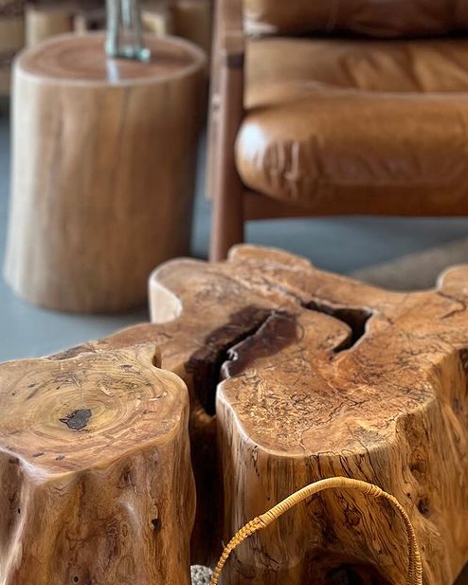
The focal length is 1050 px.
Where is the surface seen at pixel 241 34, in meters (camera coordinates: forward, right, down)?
(2.10, 0.01, -0.51)

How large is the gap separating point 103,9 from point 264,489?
233cm

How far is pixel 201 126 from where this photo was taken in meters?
2.43

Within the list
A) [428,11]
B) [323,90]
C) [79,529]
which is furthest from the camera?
[428,11]

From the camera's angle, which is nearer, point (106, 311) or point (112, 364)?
point (112, 364)

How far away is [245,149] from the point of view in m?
2.06

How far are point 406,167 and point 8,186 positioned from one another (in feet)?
4.73

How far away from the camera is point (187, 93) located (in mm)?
2304

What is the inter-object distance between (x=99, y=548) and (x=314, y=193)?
1.10 m

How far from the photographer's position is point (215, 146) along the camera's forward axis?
91.4 inches

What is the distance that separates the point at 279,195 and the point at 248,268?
40 cm

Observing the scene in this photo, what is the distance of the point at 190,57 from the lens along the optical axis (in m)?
2.46

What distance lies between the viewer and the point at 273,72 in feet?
7.50

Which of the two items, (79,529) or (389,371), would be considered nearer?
(79,529)

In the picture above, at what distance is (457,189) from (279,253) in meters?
0.48

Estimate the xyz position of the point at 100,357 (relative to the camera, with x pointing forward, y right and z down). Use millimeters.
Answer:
(1277, -161, 80)

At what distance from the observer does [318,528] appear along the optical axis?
1.29m

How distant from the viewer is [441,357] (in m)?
1.44

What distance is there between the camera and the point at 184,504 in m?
1.20

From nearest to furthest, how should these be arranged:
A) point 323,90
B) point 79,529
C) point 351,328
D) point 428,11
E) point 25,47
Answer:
point 79,529 < point 351,328 < point 323,90 < point 428,11 < point 25,47

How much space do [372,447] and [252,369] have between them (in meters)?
0.22

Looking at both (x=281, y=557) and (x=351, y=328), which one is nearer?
(x=281, y=557)

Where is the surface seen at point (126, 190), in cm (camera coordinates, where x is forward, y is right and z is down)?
(229, -23, -22)
